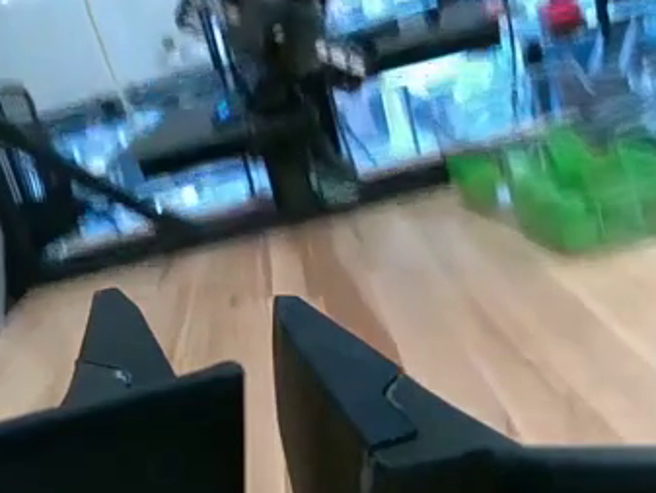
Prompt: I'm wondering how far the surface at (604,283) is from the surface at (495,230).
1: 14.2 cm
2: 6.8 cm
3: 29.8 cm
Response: 1: 14.2 cm

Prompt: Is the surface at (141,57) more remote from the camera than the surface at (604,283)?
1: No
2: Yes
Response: 2: Yes

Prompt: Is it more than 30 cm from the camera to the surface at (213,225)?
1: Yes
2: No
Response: 1: Yes

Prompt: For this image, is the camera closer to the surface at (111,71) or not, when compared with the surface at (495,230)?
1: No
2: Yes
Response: 1: No

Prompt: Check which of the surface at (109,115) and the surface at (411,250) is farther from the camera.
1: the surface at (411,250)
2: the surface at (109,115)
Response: 2: the surface at (109,115)

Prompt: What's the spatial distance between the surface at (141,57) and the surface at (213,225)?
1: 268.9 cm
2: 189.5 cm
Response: 1: 268.9 cm

